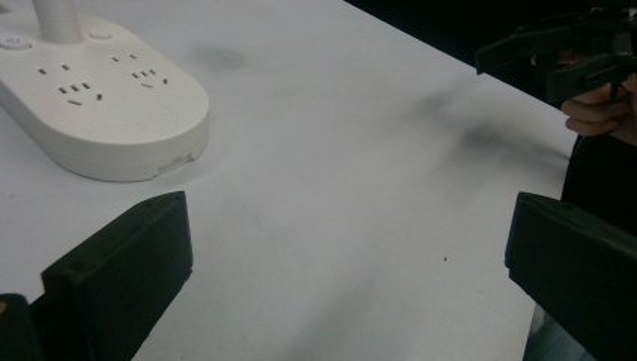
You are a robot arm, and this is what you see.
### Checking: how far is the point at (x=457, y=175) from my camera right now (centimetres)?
roughly 30.0 centimetres

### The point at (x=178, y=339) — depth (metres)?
roughly 0.146 metres

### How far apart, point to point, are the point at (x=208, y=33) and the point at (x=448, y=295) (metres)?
roughly 0.357 metres

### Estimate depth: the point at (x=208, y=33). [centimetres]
roughly 36.9 centimetres

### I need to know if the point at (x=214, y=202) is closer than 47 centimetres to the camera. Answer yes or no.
yes

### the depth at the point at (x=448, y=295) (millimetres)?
roughly 201 millimetres

